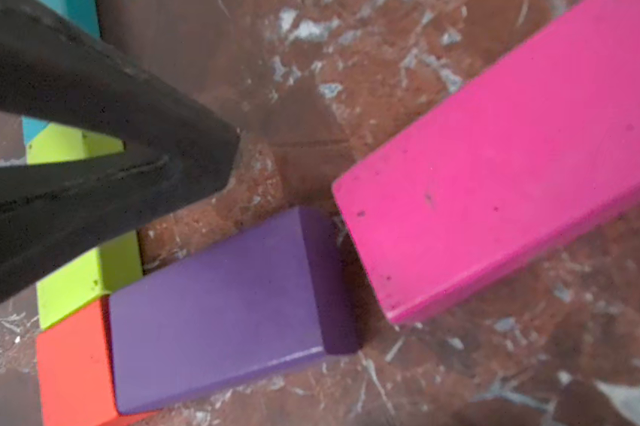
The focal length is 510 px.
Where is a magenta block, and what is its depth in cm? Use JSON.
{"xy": [617, 101], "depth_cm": 7.6}
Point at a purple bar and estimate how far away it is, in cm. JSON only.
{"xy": [237, 315], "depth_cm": 10.8}
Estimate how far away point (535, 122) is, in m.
0.082
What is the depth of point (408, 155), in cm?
9.3
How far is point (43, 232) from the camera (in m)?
0.102
